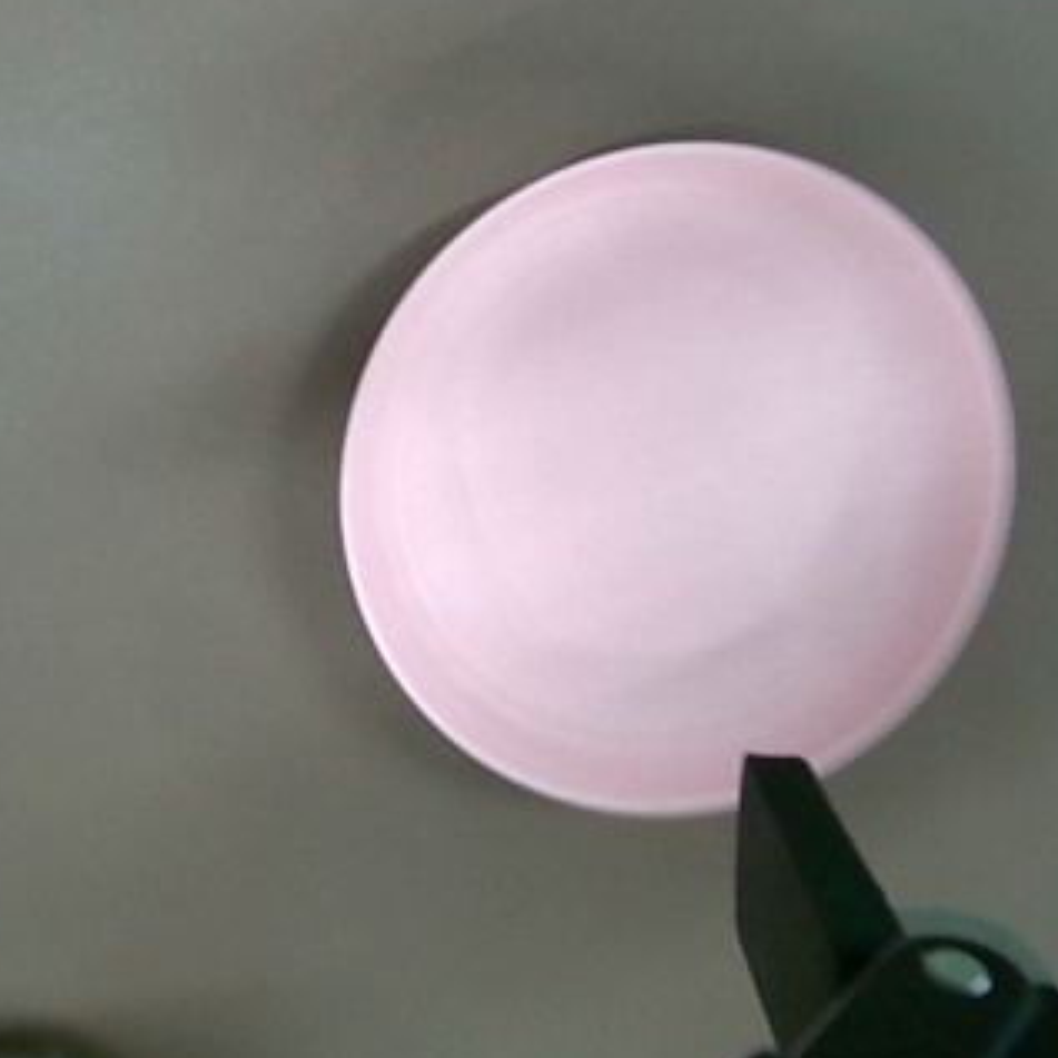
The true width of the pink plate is 19.9 centimeters.
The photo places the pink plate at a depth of 40.1 centimeters.
